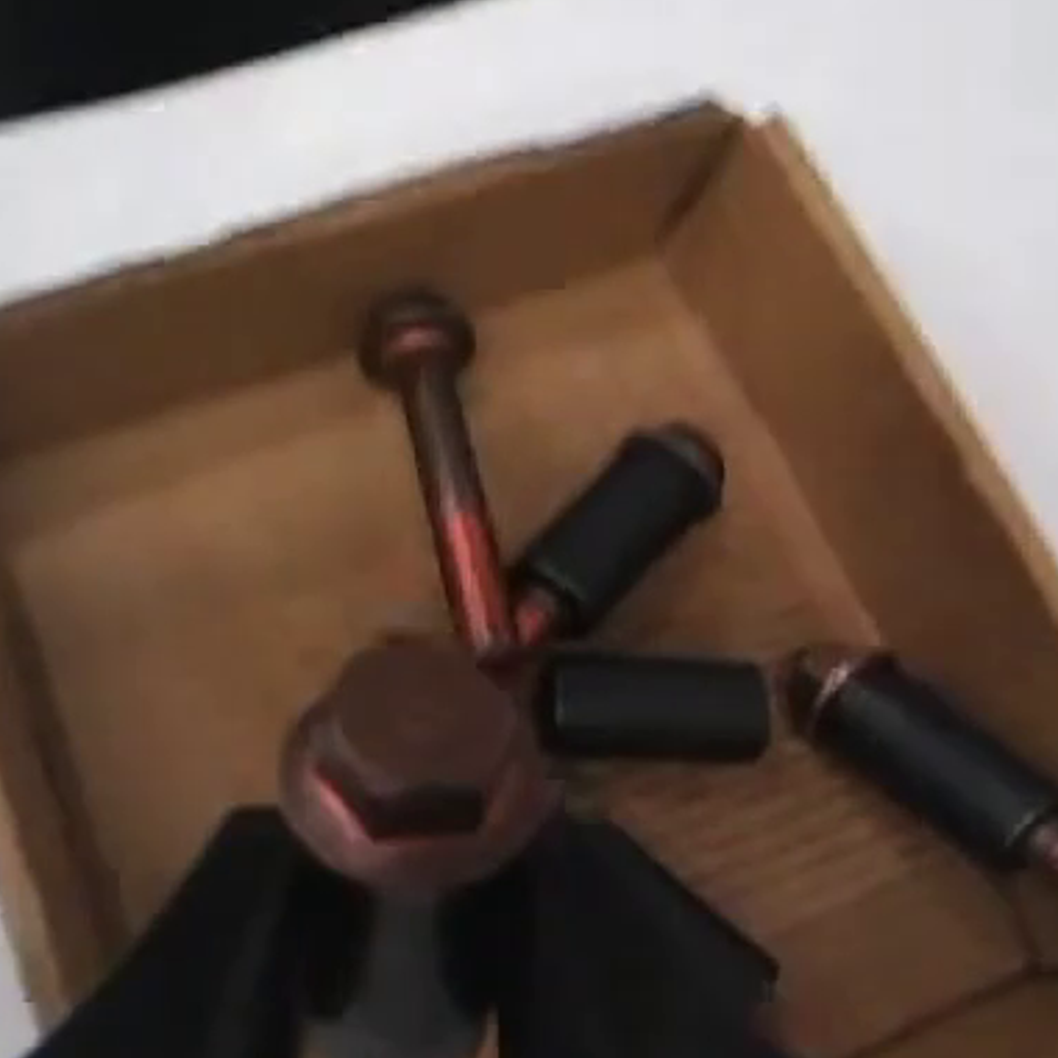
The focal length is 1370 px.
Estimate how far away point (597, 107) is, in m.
0.286
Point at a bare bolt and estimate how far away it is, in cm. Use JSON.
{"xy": [444, 491], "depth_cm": 22.7}
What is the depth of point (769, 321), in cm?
23.8
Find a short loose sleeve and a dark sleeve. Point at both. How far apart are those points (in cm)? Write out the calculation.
Short loose sleeve: at (652, 705), depth ≈ 22.1 cm
Dark sleeve: at (382, 1003), depth ≈ 10.8 cm
Gap in the image plane ≈ 4.4 cm
Depth gap = 22.1 - 10.8 = 11.3 cm
Total distance = √(gap in the image plane² + depth gap²) = √(4.4² + 11.3²) = 12.1 cm
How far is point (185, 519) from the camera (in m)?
0.242
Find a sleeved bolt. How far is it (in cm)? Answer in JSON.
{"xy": [931, 764], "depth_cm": 21.0}
